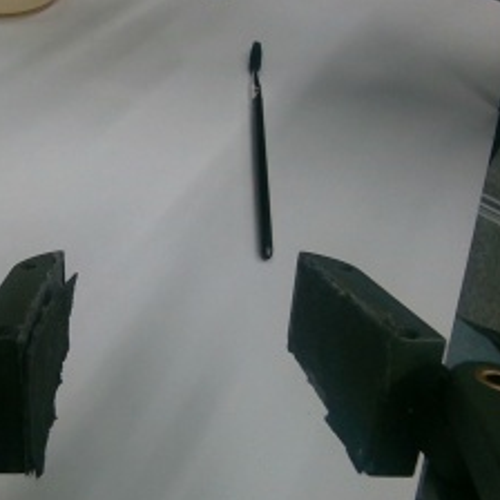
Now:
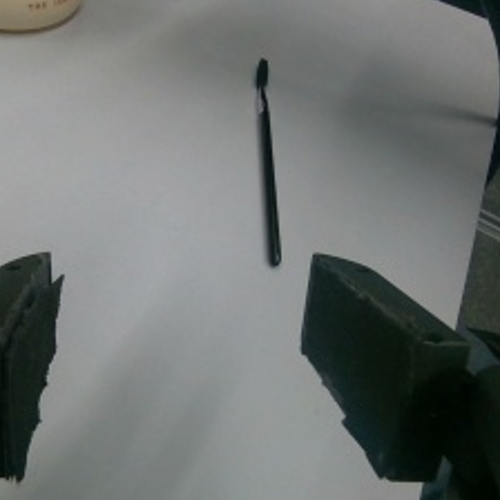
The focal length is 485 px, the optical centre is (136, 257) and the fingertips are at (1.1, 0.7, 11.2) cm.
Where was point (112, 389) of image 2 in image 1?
[108, 387]
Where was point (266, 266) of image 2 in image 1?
[258, 260]
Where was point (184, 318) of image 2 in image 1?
[173, 315]
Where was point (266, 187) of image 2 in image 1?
[258, 179]
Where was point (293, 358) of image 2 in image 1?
[281, 355]
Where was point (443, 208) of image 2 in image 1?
[441, 194]
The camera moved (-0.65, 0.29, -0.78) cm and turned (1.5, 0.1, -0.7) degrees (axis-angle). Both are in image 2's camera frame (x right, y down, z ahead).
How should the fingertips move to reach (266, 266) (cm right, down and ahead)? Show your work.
In image 1: (258, 260)
Lens distortion: small
With the camera's turn undone = (258, 260) rotated by (-1.5, -0.1, 0.7) degrees = (257, 274)
Parallax in x = 257 - 266 = -9 px, too small to triangulate
Depth by eye: about 22.7 cm
Right of the camera = (x - centre x) * depth / focal length = (266 - 136) * 22.7 / 485 = 6.1 cm
Down from the camera = (y - centre y) * depth / focal length = (266 - 257) * 22.7 / 485 = 0.4 cm
Offset = (right, down, depth) - fingertips = (6.1, 0.4, 22.7) - (1.1, 0.7, 11.2) = (5.0, -0.3, 11.5) cm
Would closing now pinch that exact spot? no
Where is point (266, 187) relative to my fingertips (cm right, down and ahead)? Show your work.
In image 1: (258, 179)
Lens distortion: small
With the camera's turn undone = (258, 179) rotated by (-1.5, -0.1, 0.7) degrees = (257, 193)
Parallax in x = 257 - 266 = -9 px, too small to triangulate
Depth by eye: about 25.8 cm
Right of the camera = (x - centre x) * depth / focal length = (266 - 136) * 25.8 / 485 = 6.9 cm
Down from the camera = (y - centre y) * depth / focal length = (187 - 257) * 25.8 / 485 = -3.7 cm
Offset = (right, down, depth) - fingertips = (6.9, -3.7, 25.8) - (1.1, 0.7, 11.2) = (5.8, -4.4, 14.6) cm
Would closing now pinch that exact spot? no
